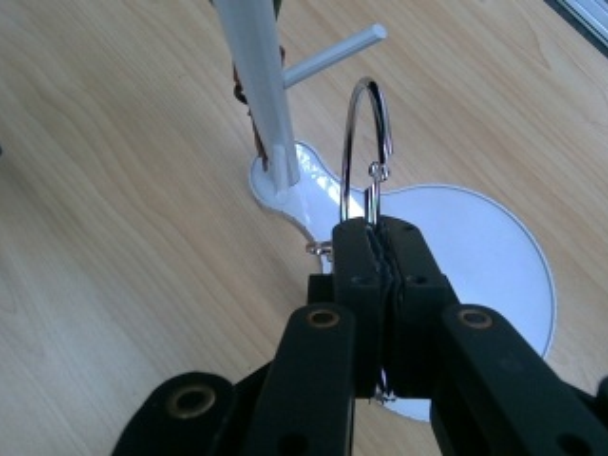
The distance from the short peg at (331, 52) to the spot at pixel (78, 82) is 0.273 m.
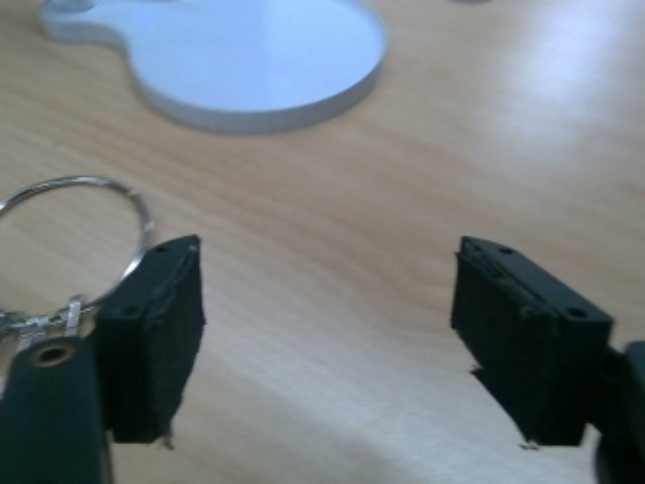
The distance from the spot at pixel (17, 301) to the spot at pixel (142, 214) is 0.066 m.
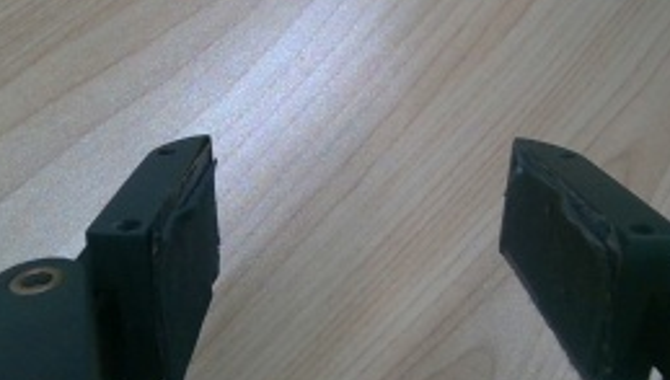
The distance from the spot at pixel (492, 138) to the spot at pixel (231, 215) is 0.081 m.
